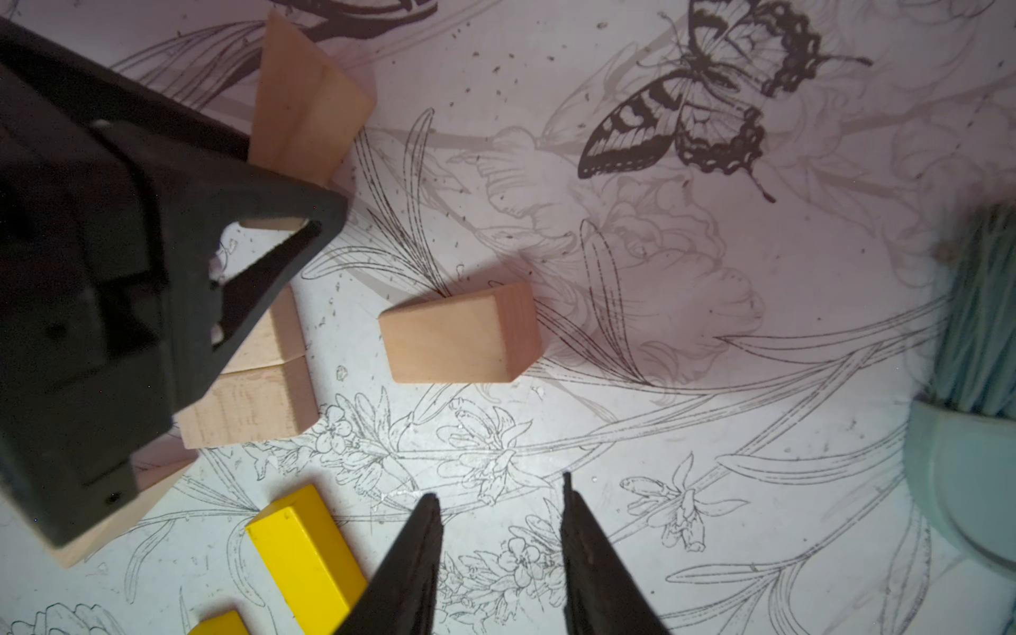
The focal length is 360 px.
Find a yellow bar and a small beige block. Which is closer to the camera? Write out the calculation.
Yellow bar: at (294, 534), depth ~ 15.7 cm
Small beige block: at (463, 338), depth ~ 12.8 cm
Comparison: 12.8 < 15.7
Answer: small beige block
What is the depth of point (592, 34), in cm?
12.5
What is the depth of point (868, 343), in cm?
12.5
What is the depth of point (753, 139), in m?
0.12
